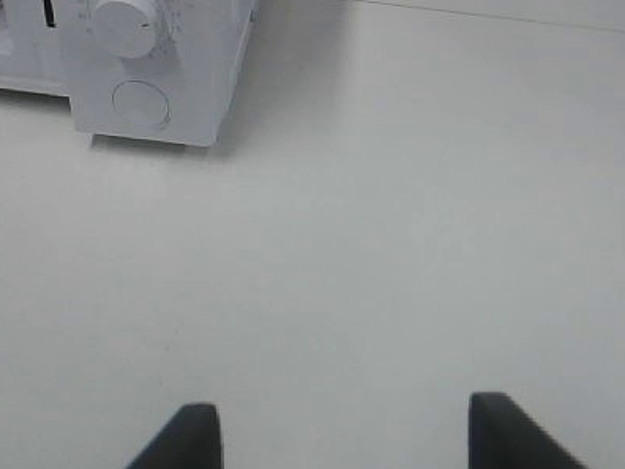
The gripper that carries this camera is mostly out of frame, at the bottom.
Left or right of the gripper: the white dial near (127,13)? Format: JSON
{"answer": "left"}
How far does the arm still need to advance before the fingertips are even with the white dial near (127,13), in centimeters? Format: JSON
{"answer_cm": 34.7}
